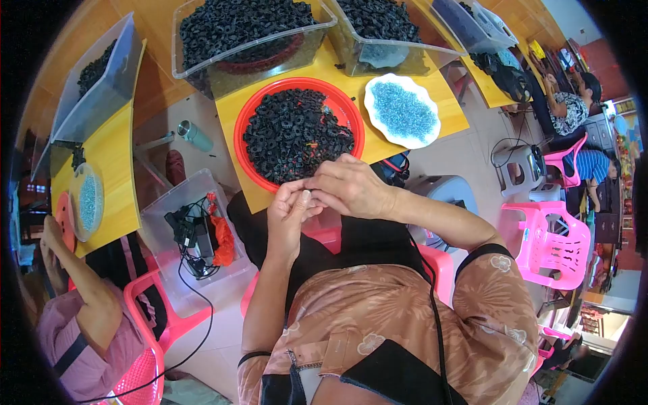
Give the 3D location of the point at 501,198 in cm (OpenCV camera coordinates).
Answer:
(126.0, -5.2, 115.2)

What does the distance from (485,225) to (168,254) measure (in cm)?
83.4

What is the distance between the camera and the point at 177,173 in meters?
0.77

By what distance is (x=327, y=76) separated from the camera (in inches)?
16.56

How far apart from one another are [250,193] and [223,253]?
31.1cm

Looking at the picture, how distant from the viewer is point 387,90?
39.3 cm

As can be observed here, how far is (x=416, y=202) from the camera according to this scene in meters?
0.30

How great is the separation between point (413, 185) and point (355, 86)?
628 millimetres

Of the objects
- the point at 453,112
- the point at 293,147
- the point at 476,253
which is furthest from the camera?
the point at 453,112

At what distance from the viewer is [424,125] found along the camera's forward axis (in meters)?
0.40

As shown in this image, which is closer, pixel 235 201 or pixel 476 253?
pixel 476 253

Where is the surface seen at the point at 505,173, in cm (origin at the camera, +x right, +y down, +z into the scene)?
(118.7, -22.0, 103.3)

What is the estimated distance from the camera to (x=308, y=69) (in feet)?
1.38

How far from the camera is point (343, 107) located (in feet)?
1.28

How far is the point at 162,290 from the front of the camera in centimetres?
49.3

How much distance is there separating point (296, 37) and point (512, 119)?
5.987ft

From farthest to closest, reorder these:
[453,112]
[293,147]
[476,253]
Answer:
[453,112], [293,147], [476,253]

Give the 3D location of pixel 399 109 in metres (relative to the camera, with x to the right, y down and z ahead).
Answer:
(0.148, -0.206, 0.397)

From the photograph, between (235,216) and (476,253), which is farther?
(235,216)

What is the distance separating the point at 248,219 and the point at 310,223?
0.41 meters

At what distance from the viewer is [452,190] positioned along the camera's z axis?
691mm

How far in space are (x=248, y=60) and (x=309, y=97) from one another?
5.80 inches
